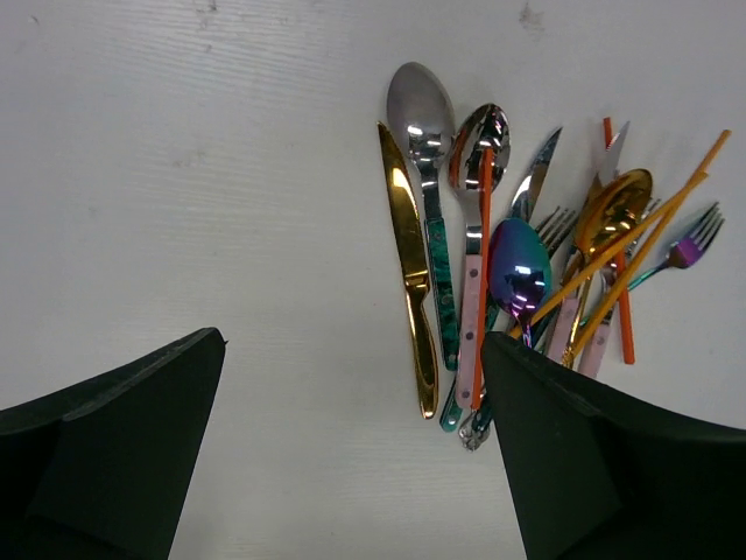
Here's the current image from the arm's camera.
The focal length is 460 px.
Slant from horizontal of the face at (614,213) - 33 degrees
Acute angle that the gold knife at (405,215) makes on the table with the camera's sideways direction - 81 degrees
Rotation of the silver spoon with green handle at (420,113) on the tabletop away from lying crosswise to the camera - 86 degrees
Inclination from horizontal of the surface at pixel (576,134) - 0 degrees
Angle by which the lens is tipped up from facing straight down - 18 degrees
